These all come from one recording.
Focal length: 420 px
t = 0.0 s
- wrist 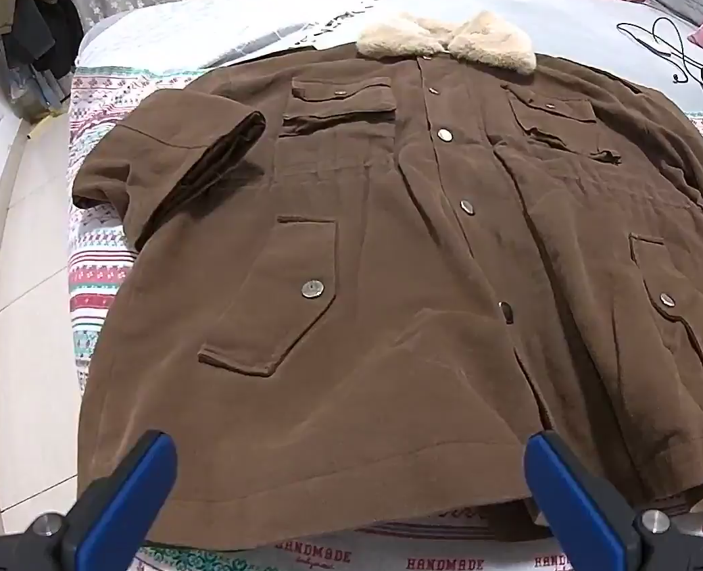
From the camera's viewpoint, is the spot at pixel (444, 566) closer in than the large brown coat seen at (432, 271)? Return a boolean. true
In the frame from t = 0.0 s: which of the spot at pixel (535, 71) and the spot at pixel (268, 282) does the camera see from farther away spot at pixel (535, 71)
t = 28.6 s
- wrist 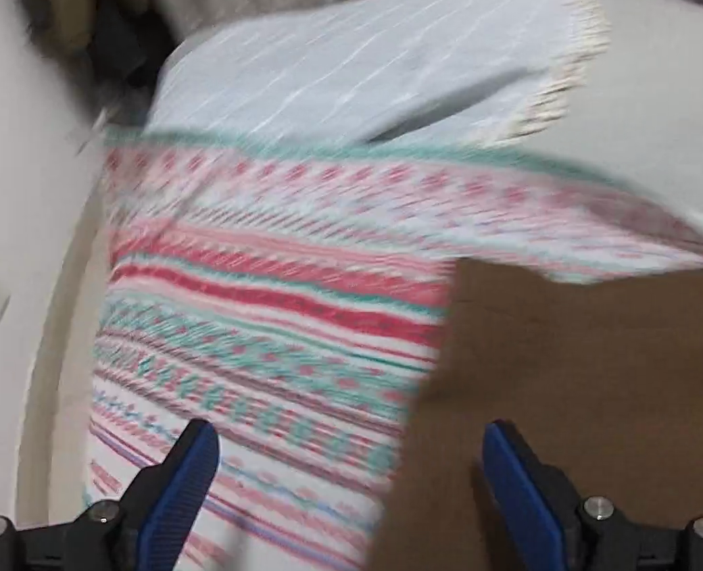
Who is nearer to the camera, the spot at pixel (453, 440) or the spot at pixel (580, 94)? spot at pixel (453, 440)
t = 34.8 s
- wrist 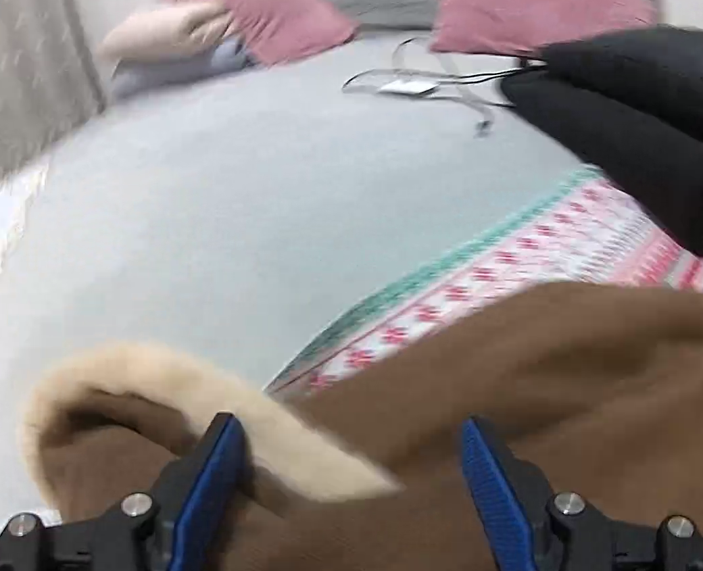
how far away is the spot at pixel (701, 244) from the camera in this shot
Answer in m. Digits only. 0.292
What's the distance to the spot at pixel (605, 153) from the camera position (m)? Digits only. 0.425
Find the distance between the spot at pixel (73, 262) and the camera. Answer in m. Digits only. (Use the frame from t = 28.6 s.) 1.147
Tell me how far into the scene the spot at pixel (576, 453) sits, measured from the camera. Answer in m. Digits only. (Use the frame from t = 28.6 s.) 0.125
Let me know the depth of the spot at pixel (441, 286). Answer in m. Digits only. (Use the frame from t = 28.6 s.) 0.211
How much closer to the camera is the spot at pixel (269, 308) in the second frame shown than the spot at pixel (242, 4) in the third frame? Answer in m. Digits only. 0.922
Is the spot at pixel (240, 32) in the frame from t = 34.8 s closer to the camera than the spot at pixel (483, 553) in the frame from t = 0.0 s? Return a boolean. false
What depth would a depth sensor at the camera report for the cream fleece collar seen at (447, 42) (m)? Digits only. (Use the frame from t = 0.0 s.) 0.520
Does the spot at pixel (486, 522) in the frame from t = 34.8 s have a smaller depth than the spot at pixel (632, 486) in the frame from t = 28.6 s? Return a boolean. true
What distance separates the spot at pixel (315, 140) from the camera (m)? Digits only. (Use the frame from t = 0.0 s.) 0.389
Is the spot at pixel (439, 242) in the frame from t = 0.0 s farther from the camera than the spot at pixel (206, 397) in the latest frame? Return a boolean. true
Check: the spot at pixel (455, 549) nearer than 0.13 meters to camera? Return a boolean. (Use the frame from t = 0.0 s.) false
